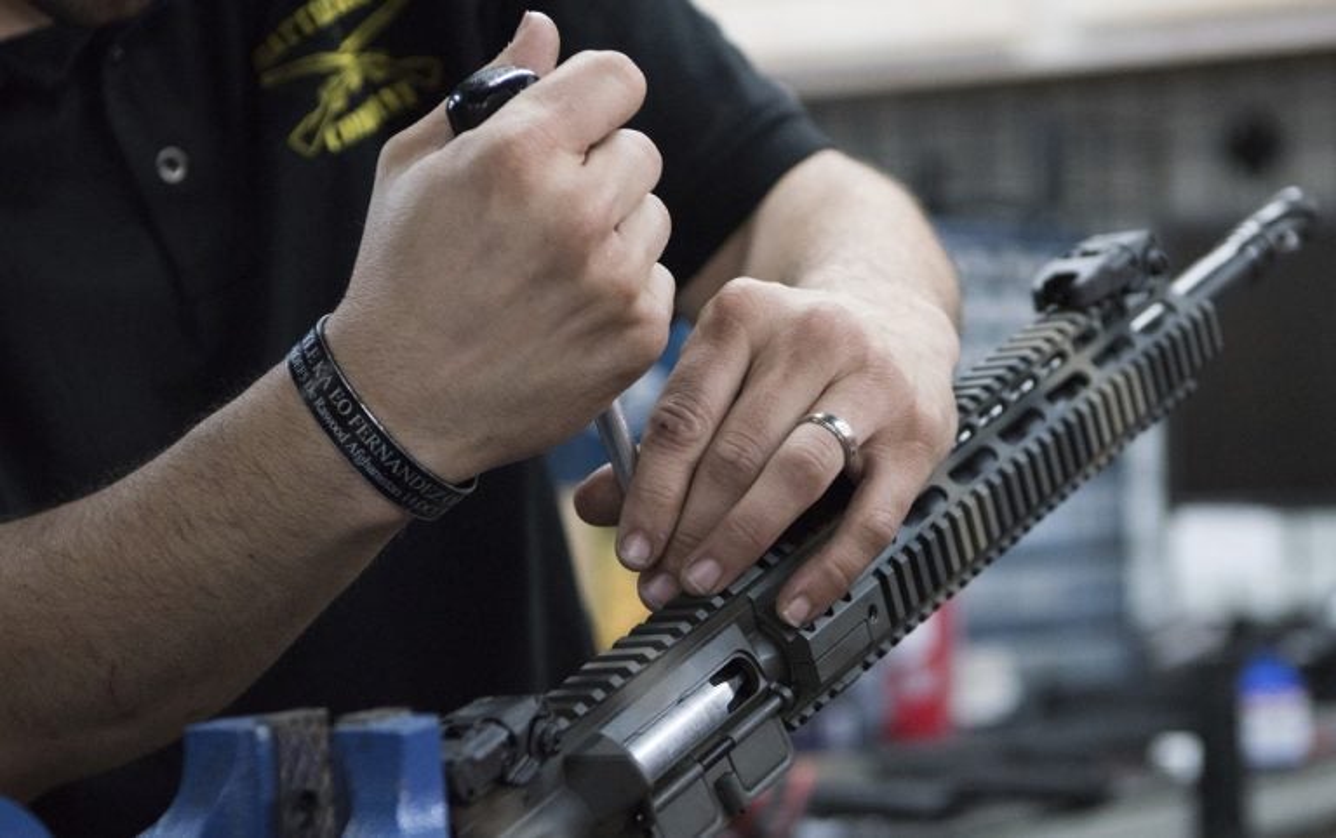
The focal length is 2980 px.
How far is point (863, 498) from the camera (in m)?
0.882
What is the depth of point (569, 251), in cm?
81.7
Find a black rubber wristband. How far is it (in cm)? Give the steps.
Position in the image: (366, 433)
Edges: (293, 346), (439, 517)
Apparent size = √((439 − 293)² + (517 − 346)²) = 225 px
Actual size ≈ 6.3 cm
Depth = focal length × actual size ÷ apparent size = 2980 × 6.3 ÷ 225 = 83.4 cm
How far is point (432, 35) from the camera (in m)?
1.067
